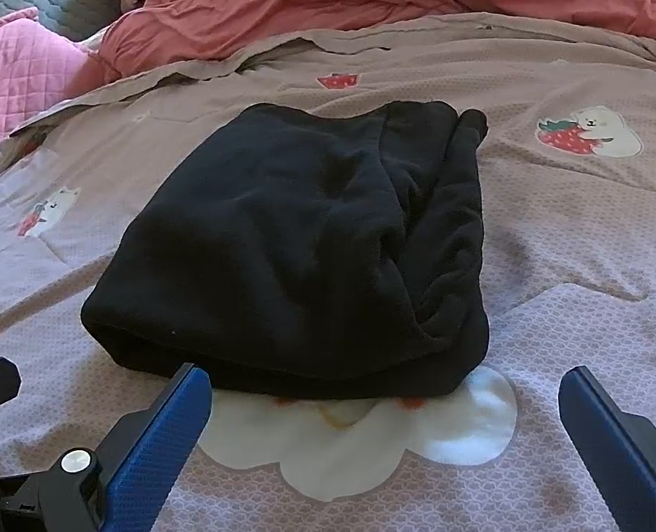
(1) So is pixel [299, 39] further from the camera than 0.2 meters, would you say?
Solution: yes
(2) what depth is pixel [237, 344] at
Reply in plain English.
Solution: Looks like 0.182 meters.
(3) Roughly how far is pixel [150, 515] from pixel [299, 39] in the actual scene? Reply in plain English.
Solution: It's about 0.649 meters.
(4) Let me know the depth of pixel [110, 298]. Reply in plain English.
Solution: Pixel [110, 298] sits about 0.201 meters away.
